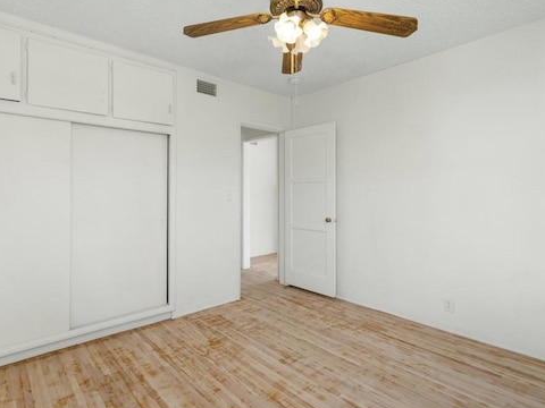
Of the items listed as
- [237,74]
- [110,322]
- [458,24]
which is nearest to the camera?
[458,24]

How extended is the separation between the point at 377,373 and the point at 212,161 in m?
2.60

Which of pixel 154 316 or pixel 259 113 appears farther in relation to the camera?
pixel 259 113

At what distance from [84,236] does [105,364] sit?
43.0 inches

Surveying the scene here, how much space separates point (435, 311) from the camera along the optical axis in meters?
3.14

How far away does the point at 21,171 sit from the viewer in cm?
246

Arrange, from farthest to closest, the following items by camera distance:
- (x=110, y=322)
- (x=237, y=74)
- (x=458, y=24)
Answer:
(x=237, y=74) > (x=110, y=322) > (x=458, y=24)

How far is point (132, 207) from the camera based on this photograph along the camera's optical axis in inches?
123

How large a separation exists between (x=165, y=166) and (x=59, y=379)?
1995 millimetres

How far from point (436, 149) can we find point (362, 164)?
82cm

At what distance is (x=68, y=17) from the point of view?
2.39 m

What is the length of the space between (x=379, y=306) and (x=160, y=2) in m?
3.52

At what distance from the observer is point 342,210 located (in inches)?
155

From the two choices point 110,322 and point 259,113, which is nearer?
point 110,322

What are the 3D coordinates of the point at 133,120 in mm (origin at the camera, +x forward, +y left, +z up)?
(3032, 1350, 813)

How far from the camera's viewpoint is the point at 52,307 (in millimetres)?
2635

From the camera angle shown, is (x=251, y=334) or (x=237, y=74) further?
(x=237, y=74)

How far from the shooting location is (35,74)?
96.7 inches

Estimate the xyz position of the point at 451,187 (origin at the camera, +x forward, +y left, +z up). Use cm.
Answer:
(300, -167, 16)

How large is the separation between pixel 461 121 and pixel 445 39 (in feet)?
2.44

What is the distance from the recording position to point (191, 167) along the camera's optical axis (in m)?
3.49

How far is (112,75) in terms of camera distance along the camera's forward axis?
288cm

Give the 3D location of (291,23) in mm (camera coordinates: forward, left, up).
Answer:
(1412, -84, 824)
